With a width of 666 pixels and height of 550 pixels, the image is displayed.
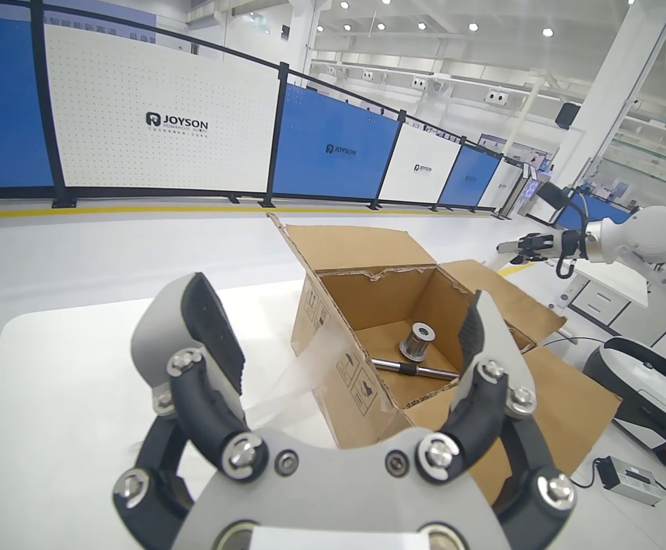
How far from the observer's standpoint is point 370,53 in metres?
6.648

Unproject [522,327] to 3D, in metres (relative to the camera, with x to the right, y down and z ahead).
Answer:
(0.311, 0.087, 0.411)

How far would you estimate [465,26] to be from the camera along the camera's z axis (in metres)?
6.100

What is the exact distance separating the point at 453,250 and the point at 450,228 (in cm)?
87.4

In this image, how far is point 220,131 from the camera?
2083mm

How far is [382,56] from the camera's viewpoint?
6.649 m

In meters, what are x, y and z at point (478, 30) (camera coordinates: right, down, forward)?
(3.613, -6.164, 6.066)

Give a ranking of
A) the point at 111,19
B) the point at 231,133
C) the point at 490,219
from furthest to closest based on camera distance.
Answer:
1. the point at 490,219
2. the point at 231,133
3. the point at 111,19

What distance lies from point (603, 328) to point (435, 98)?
7.167 metres

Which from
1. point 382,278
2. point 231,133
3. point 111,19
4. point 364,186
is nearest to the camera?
point 382,278

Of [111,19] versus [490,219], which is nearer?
[111,19]

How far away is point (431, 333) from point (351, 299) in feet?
0.552

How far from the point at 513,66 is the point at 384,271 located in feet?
29.303

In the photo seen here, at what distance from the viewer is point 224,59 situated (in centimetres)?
184.9

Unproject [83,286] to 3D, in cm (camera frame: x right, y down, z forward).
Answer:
(-121.6, 5.6, 126.1)

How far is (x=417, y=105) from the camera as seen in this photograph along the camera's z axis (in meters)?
7.069

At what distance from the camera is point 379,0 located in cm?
607.6

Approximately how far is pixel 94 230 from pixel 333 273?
6.383 ft

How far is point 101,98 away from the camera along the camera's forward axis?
5.232 feet

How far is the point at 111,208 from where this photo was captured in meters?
1.891

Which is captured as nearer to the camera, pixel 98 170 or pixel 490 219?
pixel 98 170

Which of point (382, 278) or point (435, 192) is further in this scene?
point (435, 192)

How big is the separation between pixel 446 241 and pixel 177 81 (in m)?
3.007
